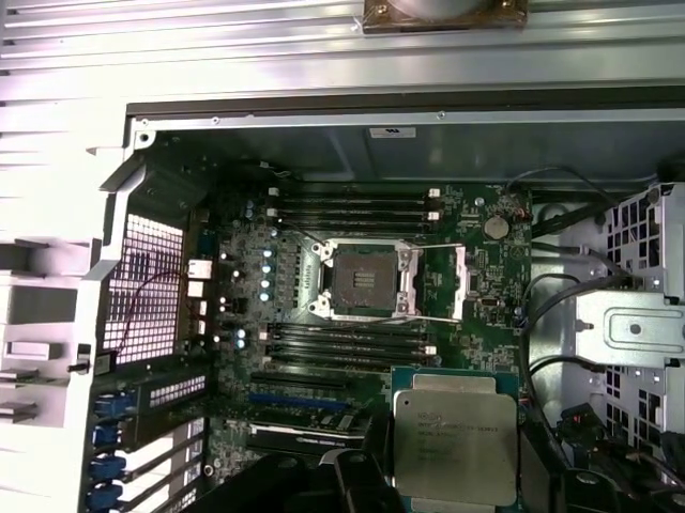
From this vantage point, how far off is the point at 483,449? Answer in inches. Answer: 5.6
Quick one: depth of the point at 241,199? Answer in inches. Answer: 15.9
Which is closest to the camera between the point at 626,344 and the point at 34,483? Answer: point at 626,344
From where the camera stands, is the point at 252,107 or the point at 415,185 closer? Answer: point at 252,107
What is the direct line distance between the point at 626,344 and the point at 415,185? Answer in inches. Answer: 7.8
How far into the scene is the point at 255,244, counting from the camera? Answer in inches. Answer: 15.7
